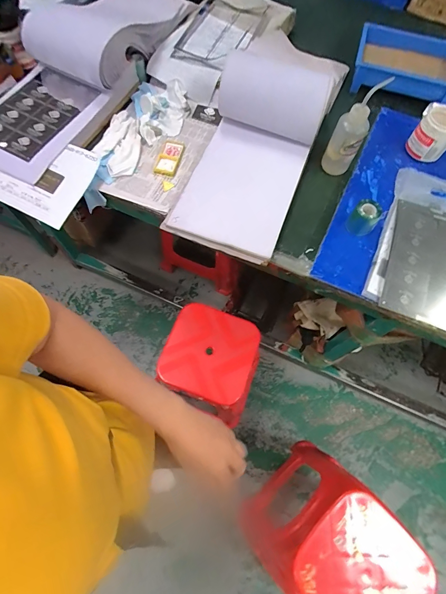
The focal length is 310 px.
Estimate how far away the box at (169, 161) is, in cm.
85.9
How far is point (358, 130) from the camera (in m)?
0.732
